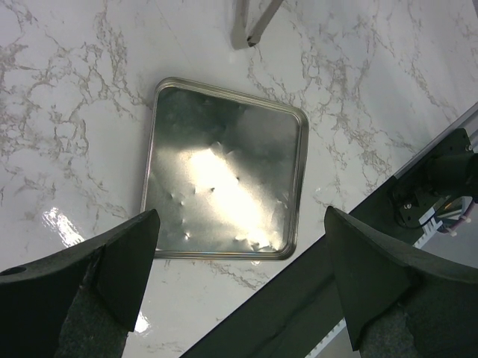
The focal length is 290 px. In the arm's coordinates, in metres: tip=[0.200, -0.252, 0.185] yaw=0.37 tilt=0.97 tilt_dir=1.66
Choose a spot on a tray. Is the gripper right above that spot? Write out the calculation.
Tray: pixel (226, 164)
Where the gripper would land: (179, 203)
Offset right in the picture ~ 0.052 m
Offset up in the picture ~ 0.042 m
Picture right, in the arm's axes = (cos(yaw), sin(yaw)) = (cos(0.37), sin(0.37)) = (0.932, 0.362)
Picture up, in the arm's axes = (-sin(yaw), cos(yaw)) = (-0.362, 0.932)
Move = offset right * picture right + offset up * picture up = 0.052 * (0.932, 0.362) + 0.042 * (-0.362, 0.932) = (0.033, 0.058) m
Target = tip + move = (0.200, -0.252) + (0.033, 0.058) = (0.233, -0.194) m
Length of the move = sqrt(0.033**2 + 0.058**2) = 0.067 m
Lined up (within 0.02 m)? 0.067 >= 0.02, so no
